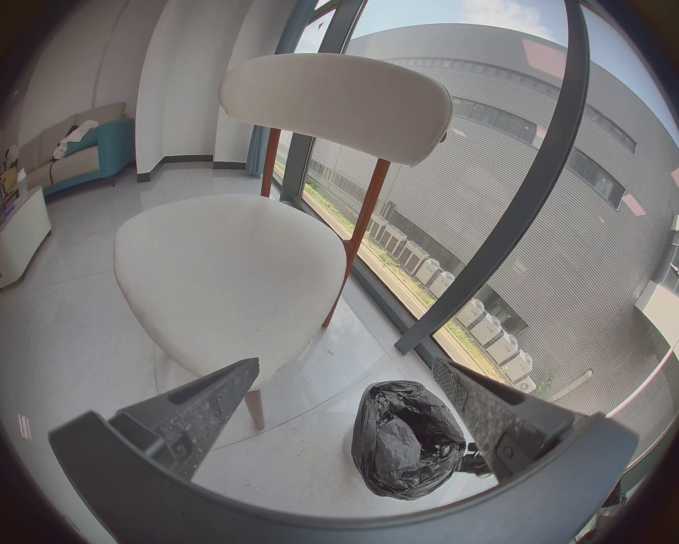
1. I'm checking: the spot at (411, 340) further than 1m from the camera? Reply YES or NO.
NO
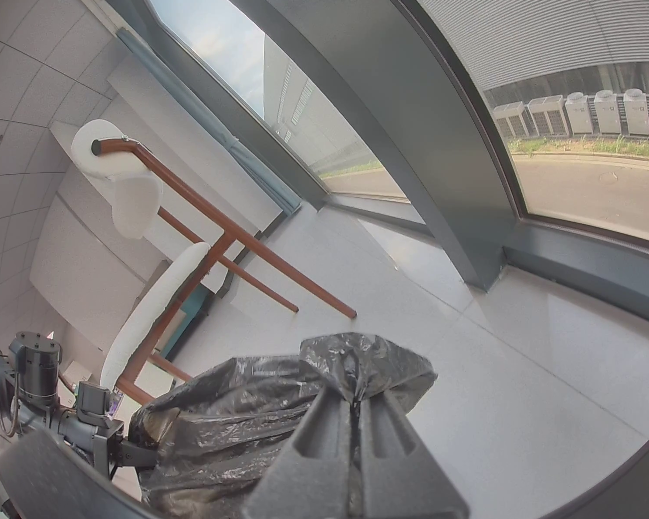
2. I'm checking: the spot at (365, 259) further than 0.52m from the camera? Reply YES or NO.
YES
